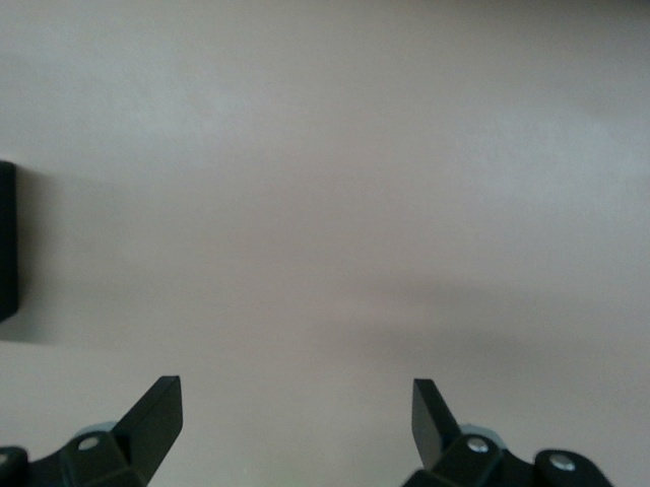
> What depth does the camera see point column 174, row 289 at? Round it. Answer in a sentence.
The camera is separated from point column 174, row 289 by 57 centimeters.
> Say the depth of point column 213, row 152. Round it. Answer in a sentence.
From the viewpoint of this photo, point column 213, row 152 is 55 centimeters away.
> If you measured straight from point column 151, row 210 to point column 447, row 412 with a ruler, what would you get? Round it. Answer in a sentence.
The actual distance between point column 151, row 210 and point column 447, row 412 is close to 53 centimeters.
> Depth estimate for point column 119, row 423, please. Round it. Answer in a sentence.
In this image, the depth of point column 119, row 423 is roughly 12 centimeters.
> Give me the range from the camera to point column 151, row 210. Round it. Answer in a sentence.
The camera sees point column 151, row 210 at a depth of 56 centimeters.
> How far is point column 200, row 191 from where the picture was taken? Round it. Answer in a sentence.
As far as I can tell, point column 200, row 191 is 55 centimeters from the camera.
